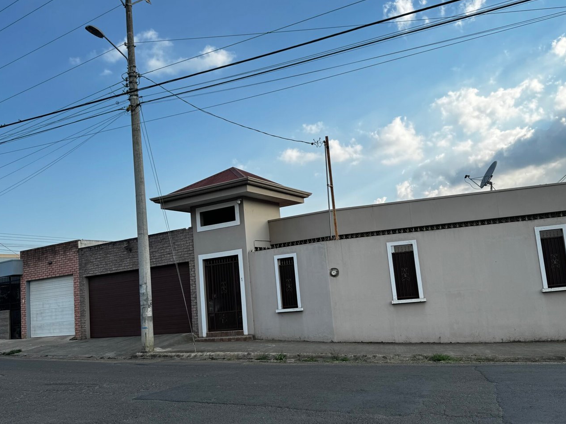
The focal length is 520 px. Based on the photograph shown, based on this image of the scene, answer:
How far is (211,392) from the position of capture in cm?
758

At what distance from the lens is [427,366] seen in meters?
9.76

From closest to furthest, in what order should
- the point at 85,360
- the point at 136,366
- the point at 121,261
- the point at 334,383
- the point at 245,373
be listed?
the point at 334,383
the point at 245,373
the point at 136,366
the point at 85,360
the point at 121,261

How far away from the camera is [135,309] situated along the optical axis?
62.9ft

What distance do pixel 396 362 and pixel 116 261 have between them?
40.8 ft

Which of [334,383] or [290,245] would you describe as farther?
[290,245]

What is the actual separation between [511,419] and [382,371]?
379cm

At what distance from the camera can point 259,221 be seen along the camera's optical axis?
16.7 meters

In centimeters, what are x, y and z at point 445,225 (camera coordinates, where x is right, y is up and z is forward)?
(451, -38, 1432)

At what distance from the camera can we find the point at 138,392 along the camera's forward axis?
7842 millimetres

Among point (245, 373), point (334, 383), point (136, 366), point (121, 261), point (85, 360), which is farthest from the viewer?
point (121, 261)

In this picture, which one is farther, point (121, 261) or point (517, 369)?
point (121, 261)

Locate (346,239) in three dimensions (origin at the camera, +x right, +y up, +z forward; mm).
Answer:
(1745, -753, 14210)

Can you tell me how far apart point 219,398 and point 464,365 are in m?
5.00

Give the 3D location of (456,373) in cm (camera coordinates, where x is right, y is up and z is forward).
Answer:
(287, -268, 847)

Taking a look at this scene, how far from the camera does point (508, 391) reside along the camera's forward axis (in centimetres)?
672

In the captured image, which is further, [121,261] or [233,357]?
[121,261]

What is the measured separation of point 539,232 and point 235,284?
870 cm

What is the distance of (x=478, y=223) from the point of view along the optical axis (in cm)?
1545

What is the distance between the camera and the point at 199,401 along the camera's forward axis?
6.98 meters

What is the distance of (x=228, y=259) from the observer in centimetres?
1624

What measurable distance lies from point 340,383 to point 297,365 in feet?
8.61

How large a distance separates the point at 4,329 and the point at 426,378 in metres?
20.8
